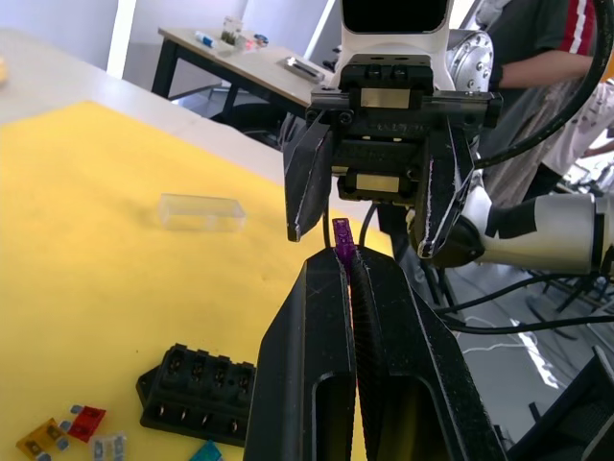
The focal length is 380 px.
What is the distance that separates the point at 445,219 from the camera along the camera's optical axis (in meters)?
0.11

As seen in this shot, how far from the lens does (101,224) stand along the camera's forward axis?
1.145 feet

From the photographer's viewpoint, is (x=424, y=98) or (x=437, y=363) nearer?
(x=437, y=363)

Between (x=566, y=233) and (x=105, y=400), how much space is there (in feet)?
1.20

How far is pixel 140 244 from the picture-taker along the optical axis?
34.6cm

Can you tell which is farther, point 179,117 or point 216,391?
point 179,117

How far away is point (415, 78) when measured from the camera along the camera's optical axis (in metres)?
0.15

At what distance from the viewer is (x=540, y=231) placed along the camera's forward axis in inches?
12.72

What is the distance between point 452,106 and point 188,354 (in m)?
0.21

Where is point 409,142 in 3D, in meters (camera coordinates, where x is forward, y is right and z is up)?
(0.162, 0.045, 0.036)

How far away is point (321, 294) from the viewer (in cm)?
7.0

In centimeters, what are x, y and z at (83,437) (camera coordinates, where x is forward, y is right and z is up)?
(20.2, -12.1, -11.5)

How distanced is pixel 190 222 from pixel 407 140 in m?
0.29

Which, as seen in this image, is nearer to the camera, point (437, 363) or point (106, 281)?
point (437, 363)

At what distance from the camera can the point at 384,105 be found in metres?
0.16

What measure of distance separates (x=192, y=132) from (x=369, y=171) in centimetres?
53.0

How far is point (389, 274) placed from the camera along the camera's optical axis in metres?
0.08

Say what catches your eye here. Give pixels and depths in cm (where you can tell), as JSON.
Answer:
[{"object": "purple fuse", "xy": [342, 241], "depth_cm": 9.4}, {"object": "clear cover", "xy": [202, 213]}]
